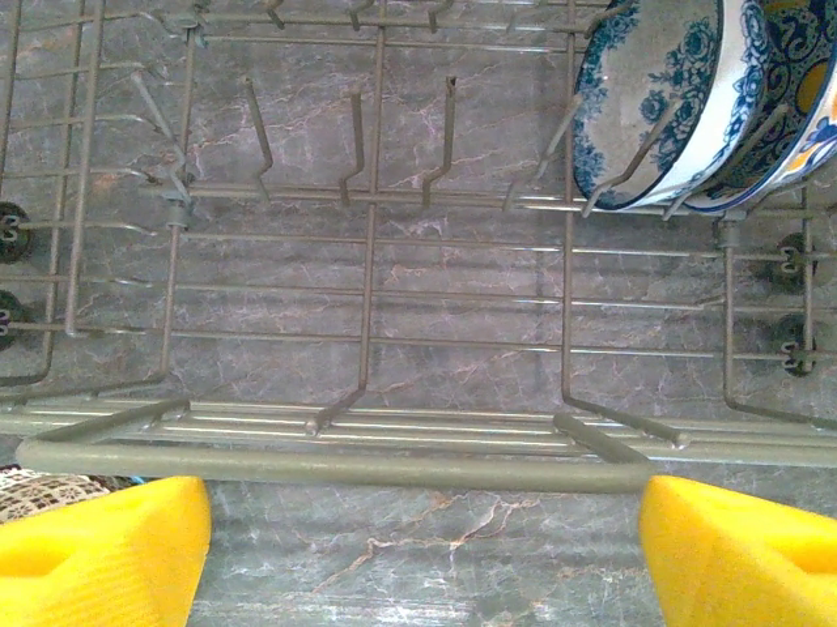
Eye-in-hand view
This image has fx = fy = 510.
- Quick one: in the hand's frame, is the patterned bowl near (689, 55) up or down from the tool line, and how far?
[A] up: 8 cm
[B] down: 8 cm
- A
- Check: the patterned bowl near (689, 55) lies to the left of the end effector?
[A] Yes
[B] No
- B
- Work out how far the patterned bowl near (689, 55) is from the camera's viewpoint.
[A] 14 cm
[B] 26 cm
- B
